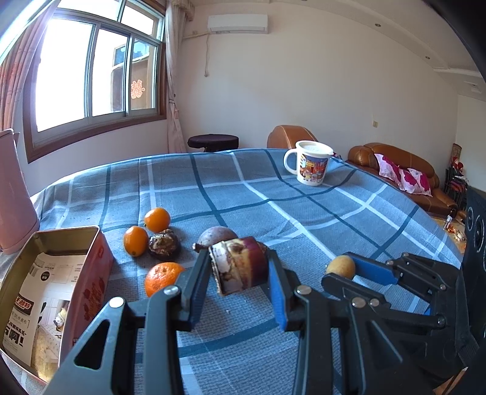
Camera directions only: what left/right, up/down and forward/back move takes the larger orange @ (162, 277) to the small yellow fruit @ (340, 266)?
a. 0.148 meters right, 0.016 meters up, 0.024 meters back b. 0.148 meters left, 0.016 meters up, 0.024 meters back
a.
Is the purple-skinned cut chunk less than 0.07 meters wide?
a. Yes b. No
a.
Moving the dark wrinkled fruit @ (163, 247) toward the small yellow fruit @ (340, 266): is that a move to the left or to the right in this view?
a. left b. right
b.
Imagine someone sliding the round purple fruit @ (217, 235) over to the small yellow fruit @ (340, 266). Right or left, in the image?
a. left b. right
b.
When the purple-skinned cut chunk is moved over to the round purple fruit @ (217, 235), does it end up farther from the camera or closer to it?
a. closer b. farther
b.
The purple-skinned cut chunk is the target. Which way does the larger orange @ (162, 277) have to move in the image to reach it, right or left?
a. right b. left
a.
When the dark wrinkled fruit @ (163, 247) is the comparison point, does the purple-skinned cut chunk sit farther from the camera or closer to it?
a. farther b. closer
b.
